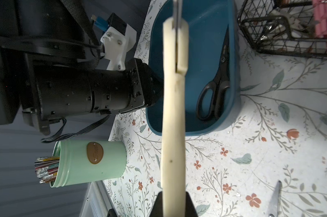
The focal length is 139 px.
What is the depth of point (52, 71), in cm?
13.0
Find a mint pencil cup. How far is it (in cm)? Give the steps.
Pixel: (89, 163)
Edge pixels: (83, 140), (90, 181)
Span in pixels = sqrt((90 - 83)**2 + (181 - 140)**2) = 42 px
Actual span ~ 9.9 cm
Distance from the camera = focal length * actual span / span in pixels = 139 * 9.9 / 42 = 32.8 cm
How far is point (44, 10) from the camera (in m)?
0.112
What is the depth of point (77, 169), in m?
0.316
